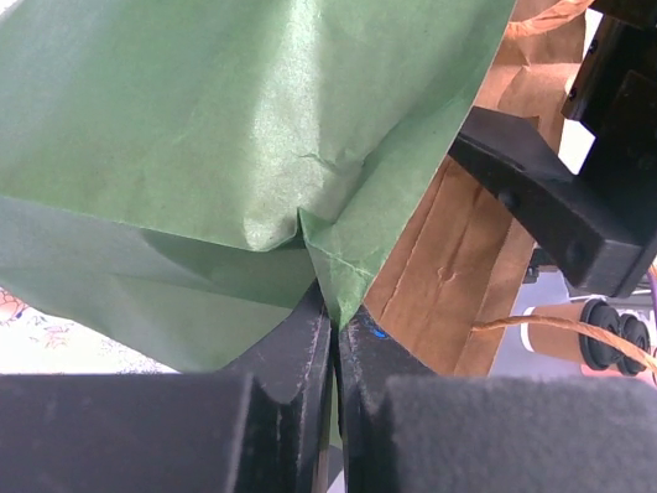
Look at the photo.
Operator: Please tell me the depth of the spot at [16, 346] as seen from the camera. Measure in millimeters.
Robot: 289 millimeters
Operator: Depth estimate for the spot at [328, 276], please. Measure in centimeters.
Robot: 10.8 centimeters
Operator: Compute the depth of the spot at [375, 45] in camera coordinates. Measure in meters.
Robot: 0.127 meters
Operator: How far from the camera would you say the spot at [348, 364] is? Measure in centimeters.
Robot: 8.7 centimeters
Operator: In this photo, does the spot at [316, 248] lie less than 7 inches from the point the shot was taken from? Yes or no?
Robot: yes
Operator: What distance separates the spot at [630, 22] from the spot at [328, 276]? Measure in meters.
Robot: 0.139 meters
